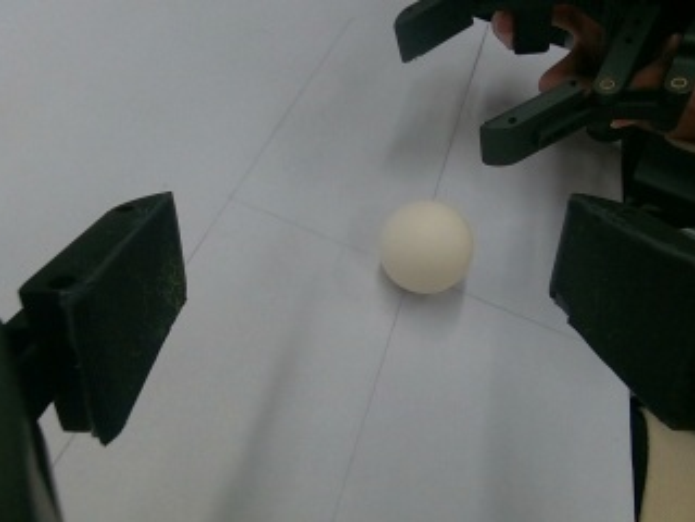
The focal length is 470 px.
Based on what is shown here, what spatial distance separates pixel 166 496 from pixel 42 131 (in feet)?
0.59

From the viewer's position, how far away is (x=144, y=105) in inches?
9.74

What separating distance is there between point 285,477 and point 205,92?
0.21 metres

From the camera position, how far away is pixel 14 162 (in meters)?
0.21

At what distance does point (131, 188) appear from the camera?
0.22 meters

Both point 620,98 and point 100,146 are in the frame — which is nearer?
point 620,98

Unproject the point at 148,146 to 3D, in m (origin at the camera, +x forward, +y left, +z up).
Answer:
(0.232, 0.099, 0.057)

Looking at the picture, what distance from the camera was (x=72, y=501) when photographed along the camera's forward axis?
0.473 ft

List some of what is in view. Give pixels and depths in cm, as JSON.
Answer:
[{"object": "ball", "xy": [428, 246], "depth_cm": 19.1}]

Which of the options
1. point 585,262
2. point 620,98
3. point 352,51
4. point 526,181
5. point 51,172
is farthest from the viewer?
point 352,51

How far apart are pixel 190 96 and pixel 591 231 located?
0.23m

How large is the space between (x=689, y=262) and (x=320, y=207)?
17.6 centimetres

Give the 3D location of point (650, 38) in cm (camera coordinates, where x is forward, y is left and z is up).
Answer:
(18.6, -11.9, 8.7)

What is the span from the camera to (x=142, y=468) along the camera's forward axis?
15.4 cm

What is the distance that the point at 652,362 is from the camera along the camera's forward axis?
80mm

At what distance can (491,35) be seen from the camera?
36.7 cm

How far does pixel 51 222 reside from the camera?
197 millimetres

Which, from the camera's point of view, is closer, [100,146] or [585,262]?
[585,262]
